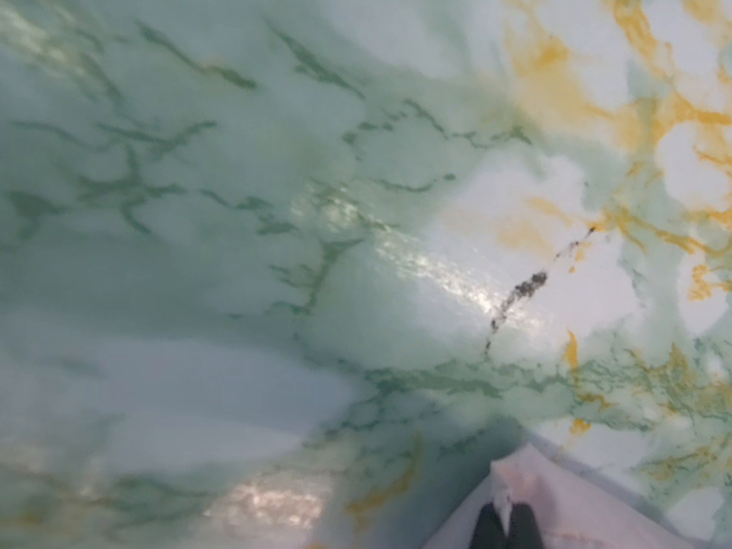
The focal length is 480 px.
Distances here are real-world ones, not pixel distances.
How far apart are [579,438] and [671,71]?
0.09 m

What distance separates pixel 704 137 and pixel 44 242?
0.421 feet

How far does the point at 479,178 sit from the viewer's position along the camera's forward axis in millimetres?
90

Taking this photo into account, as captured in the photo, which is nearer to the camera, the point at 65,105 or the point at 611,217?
the point at 65,105

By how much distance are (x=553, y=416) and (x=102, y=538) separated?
0.296 ft

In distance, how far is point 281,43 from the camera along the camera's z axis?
0.08 meters

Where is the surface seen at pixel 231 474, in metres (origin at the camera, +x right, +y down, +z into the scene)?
(-0.022, 0.033, 0.097)

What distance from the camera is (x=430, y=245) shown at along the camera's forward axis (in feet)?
0.30

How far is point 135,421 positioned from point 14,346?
1.9 centimetres

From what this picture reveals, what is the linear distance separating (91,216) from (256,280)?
2.3 centimetres

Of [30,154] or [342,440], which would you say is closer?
[30,154]

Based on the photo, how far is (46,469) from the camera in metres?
0.09

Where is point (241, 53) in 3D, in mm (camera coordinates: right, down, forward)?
(-17, -30, 76)

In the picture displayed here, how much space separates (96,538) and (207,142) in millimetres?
64

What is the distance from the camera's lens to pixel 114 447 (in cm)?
9.0

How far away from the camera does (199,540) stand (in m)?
0.10

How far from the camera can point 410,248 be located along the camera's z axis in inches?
3.60

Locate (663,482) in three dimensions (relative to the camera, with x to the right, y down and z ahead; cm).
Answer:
(9.4, 6.2, 13.4)

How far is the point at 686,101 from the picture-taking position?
95 millimetres

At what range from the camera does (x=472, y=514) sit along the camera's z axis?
0.11 m

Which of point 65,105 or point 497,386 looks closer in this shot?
point 65,105
